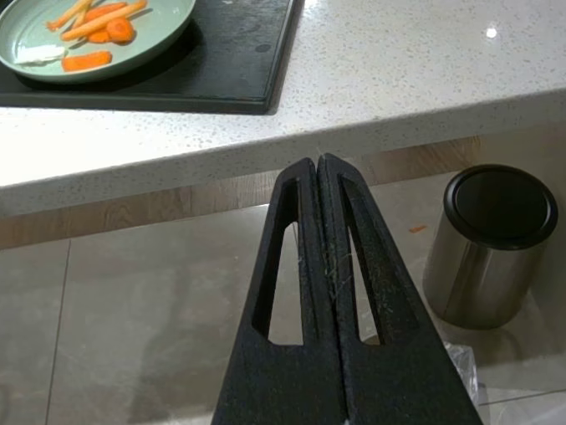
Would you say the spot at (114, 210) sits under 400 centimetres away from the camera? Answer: yes
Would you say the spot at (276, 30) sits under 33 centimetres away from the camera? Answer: no
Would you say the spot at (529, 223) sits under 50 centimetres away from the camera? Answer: no
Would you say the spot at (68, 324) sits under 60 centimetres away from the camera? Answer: no
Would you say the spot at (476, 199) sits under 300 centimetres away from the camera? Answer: yes
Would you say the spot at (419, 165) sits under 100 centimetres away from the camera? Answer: no
